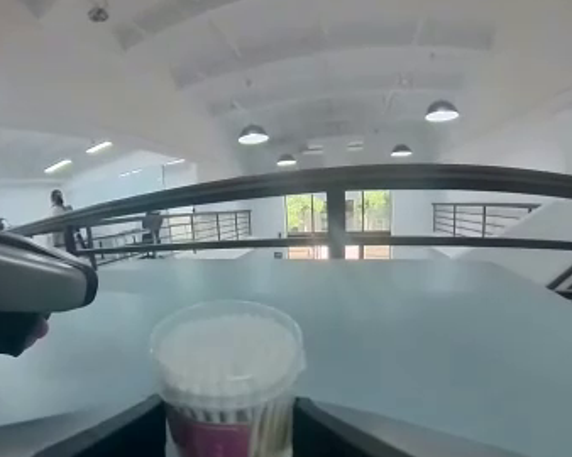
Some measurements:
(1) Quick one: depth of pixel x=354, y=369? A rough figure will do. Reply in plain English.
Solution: Looks like 24 cm.
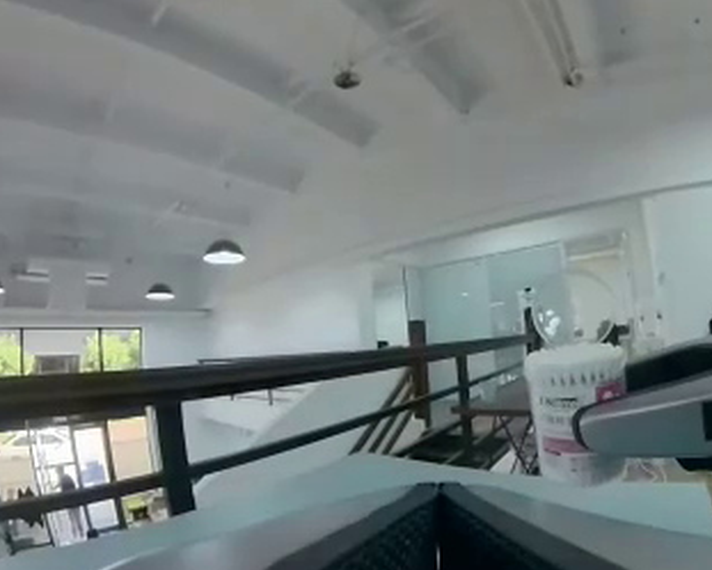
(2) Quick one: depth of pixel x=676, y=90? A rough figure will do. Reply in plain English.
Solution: Looks like 203 cm.
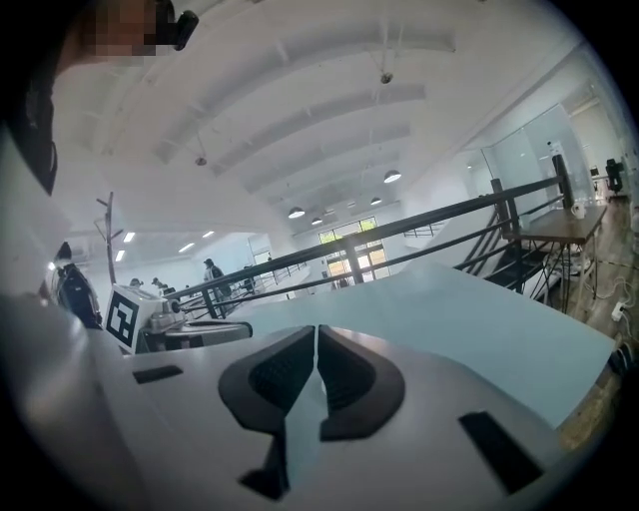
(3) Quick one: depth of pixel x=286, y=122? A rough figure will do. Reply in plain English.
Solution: Looks like 266 cm.
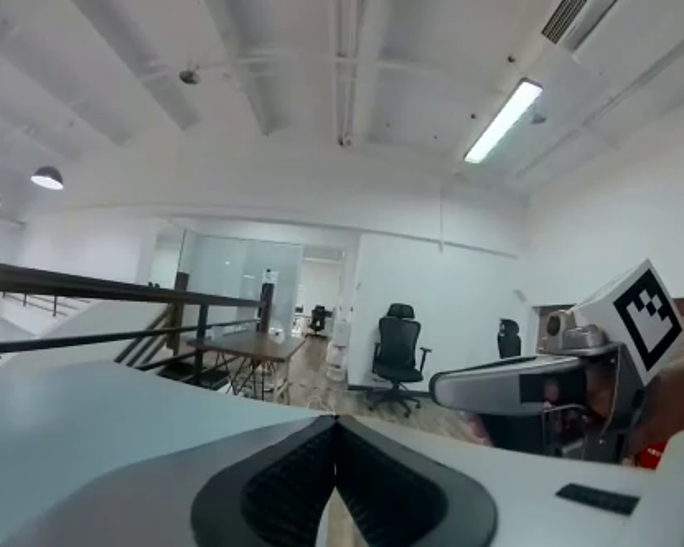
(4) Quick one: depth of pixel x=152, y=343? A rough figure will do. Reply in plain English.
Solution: Looks like 268 cm.
